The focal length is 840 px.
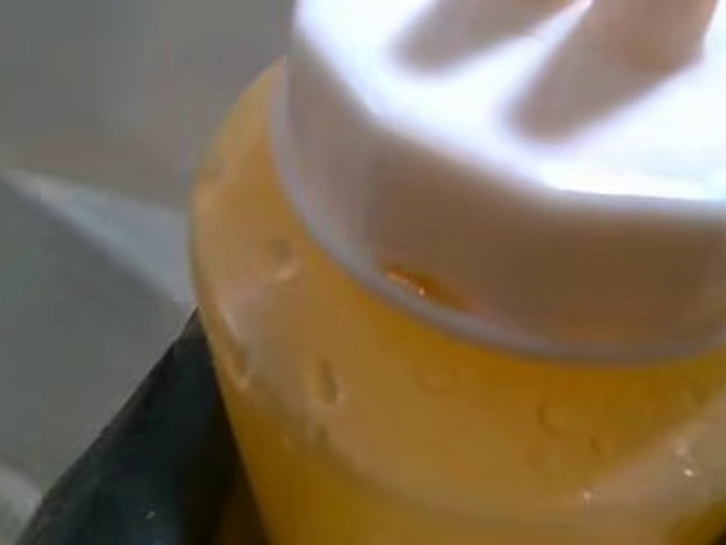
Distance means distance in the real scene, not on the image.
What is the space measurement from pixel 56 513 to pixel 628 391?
0.136 feet

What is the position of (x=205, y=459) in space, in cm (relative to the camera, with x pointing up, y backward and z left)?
(-1.4, -6.3, 1.1)

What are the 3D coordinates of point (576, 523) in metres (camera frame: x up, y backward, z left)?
(-0.017, -0.056, -0.014)

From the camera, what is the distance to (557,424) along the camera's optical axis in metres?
0.06

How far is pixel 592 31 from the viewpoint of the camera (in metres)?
0.06

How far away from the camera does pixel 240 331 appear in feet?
0.20

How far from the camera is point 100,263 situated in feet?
1.19

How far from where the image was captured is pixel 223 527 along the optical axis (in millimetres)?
62

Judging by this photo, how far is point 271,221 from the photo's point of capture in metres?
0.06

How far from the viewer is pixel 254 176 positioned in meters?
0.07

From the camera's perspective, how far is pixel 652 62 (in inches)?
2.26

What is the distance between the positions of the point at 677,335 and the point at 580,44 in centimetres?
2.1

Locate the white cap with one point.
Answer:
(572,122)
